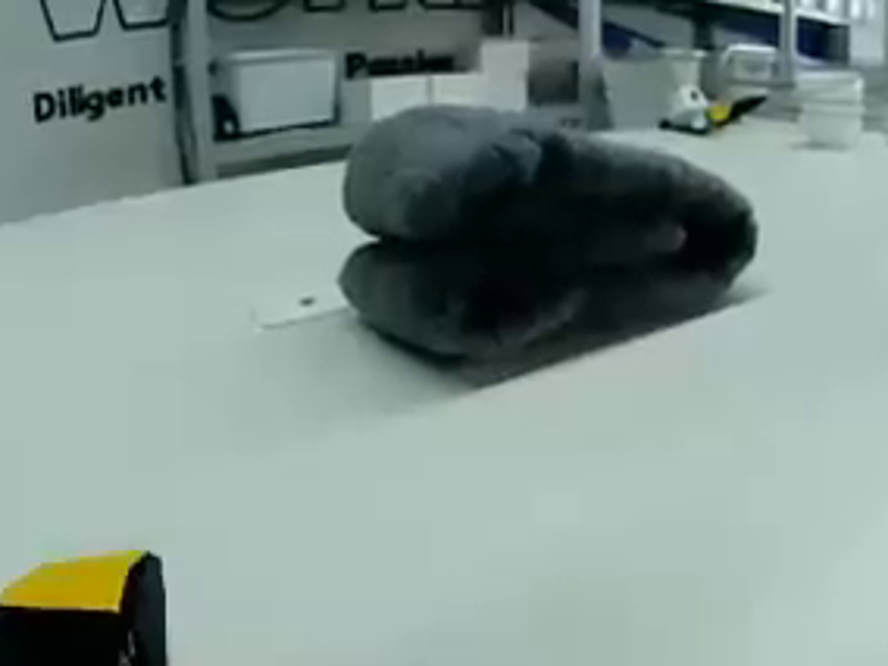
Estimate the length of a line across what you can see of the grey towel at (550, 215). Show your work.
True size ≈ 9.1 cm
Edge pixels: (546, 339), (553, 129)
Size in the image = √((553 − 546)² + (339 − 129)²) = 210 px
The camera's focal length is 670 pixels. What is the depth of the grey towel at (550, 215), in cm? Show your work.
Depth = focal length × true size ÷ size in the image = 670 × 9.1 ÷ 210 = 29.0 cm
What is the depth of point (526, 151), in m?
0.275
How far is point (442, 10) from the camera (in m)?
2.797
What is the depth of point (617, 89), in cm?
244.9
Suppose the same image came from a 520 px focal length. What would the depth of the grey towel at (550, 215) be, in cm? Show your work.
Depth = focal length × true size ÷ size in the image = 520 × 9.1 ÷ 210 = 22.5 cm
